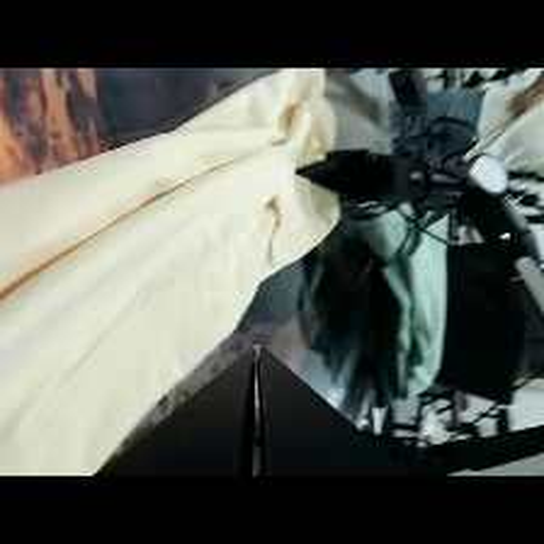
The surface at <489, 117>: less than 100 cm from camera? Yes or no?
No.
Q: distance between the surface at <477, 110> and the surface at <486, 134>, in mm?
104 mm.
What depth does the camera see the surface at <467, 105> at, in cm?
233.0 cm.
